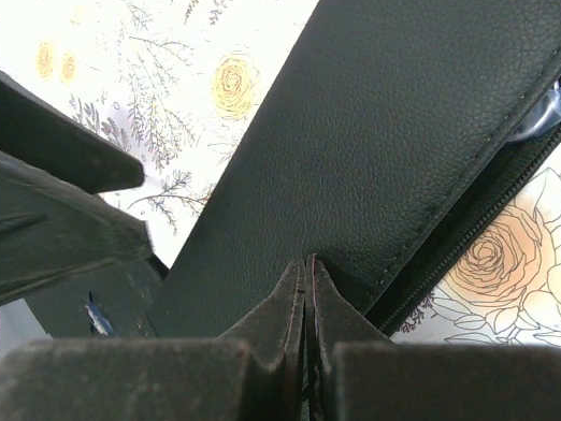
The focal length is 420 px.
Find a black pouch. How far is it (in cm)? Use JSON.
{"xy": [373, 163], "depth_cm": 13.7}
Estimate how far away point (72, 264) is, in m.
0.139
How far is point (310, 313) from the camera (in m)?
0.097
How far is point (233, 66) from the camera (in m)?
0.216
